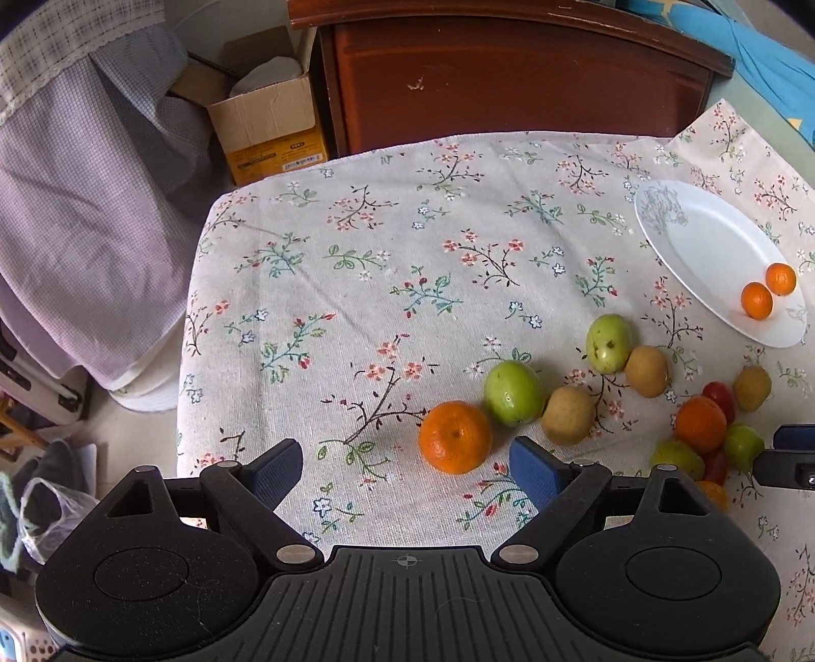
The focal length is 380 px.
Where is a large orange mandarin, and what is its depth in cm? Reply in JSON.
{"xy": [454, 433], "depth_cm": 16.0}
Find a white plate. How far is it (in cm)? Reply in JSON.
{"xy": [708, 244], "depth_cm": 25.7}
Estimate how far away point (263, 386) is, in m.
0.201
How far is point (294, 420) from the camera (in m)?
0.191
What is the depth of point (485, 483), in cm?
16.9
